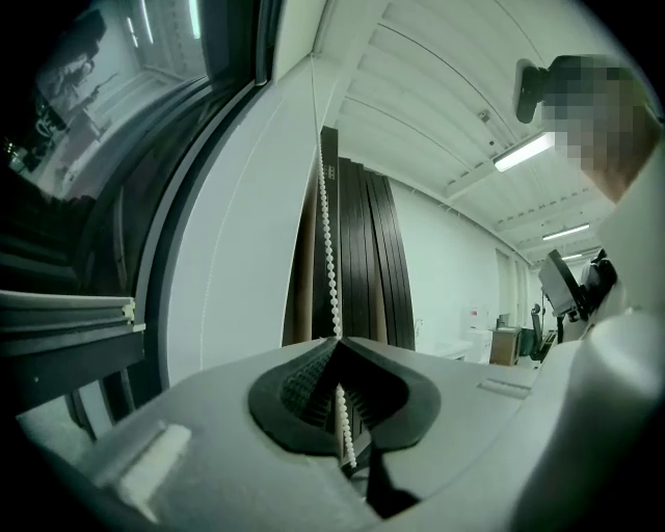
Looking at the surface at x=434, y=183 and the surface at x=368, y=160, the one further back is the surface at x=434, y=183.
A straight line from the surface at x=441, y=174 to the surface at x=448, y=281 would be 1.48 m long.
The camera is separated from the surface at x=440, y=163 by 1.58 m.
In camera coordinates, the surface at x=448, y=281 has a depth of 1.84 m.
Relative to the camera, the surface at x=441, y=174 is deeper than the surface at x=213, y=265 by 1.47 m.
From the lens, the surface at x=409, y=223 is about 1.83 m away.
